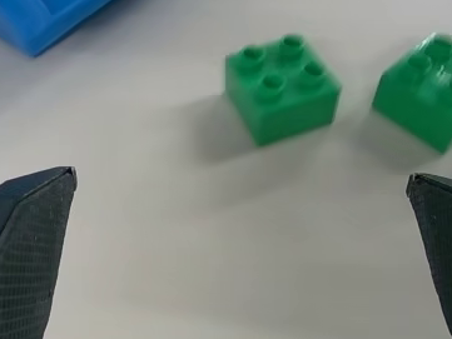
Seen from the camera, the small green studded plastic brick located at (282, 91) lies at a depth of 0.17 metres.
For the small green studded plastic brick located at (282, 91), the width is 0.04 metres.
